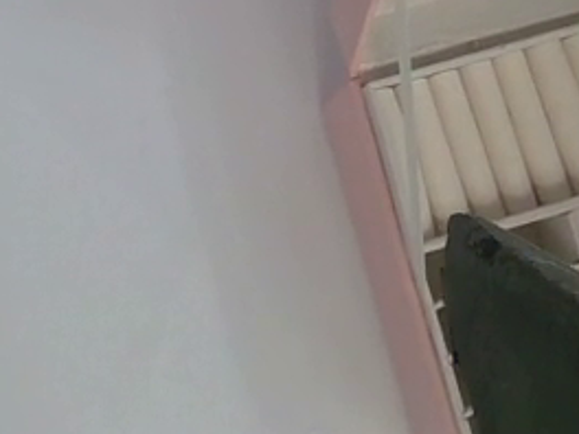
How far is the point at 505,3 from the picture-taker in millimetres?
355

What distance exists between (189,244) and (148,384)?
6.4 centimetres

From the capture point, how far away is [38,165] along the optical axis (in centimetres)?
41.1

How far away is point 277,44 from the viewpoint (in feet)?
1.396

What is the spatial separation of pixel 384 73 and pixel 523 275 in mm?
240

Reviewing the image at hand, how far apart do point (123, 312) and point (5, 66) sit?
4.81 inches

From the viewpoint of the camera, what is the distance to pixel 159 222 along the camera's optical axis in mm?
418

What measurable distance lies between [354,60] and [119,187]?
0.133 metres

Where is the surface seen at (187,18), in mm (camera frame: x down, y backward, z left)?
(-90, -421, 47)

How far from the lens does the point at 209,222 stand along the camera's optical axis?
42.0 centimetres

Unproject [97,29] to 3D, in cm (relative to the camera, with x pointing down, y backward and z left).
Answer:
(-8.5, -41.6, 8.8)

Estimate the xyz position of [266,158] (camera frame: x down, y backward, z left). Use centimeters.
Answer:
(-2.7, -42.4, 1.1)

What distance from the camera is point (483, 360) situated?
13.7 cm

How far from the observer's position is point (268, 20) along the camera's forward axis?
0.425m

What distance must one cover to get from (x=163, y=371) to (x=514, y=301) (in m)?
0.309

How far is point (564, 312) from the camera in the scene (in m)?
0.110

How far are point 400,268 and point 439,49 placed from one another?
83 mm

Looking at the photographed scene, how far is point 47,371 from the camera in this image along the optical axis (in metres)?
0.411
